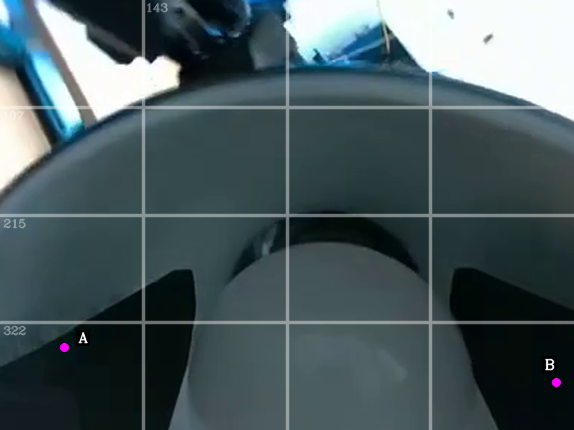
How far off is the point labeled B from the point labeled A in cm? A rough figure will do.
Taking depth into account, the point labeled A and the point labeled B are 7 centimeters apart.
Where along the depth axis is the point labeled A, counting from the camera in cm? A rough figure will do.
The estimated depth of the point labeled A from the camera is 7 centimeters.
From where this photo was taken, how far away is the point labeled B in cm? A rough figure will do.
From the lens, the point labeled B is about 7 centimeters away.
